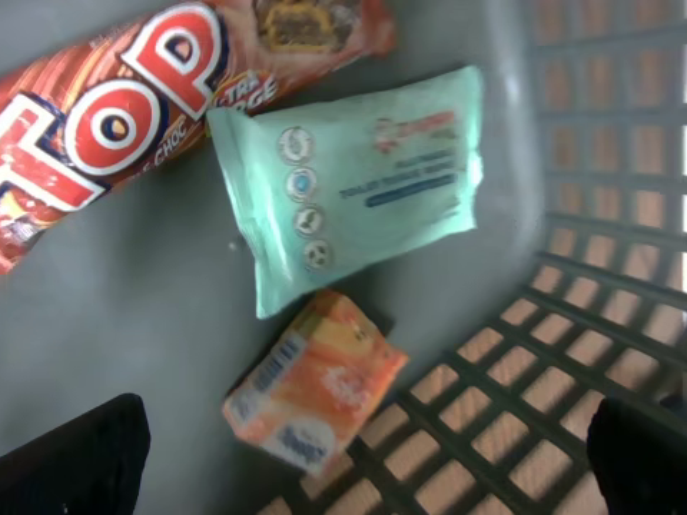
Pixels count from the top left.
**Question:** How far back from the lens is point column 600, row 50?
A) 21.2 cm B) 59.9 cm C) 35.6 cm
**Answer:** A

**Question:** How far back from the lens is point column 408, row 281?
A) 24.8 cm B) 40.3 cm
**Answer:** A

**Question:** How far back from the lens is point column 530, row 395?
A) 22.8 cm B) 72.2 cm C) 40.6 cm
**Answer:** A

**Question:** How far back from the lens is point column 304, row 246?
A) 31.3 cm B) 19.2 cm
**Answer:** B

**Question:** How far back from the lens is point column 76, row 329?
A) 34.7 cm B) 17.6 cm C) 134.9 cm D) 68.4 cm
**Answer:** B

**Question:** How far back from the lens is point column 76, row 156?
A) 14.5 cm B) 5.4 cm C) 3.3 cm D) 8.9 cm
**Answer:** A

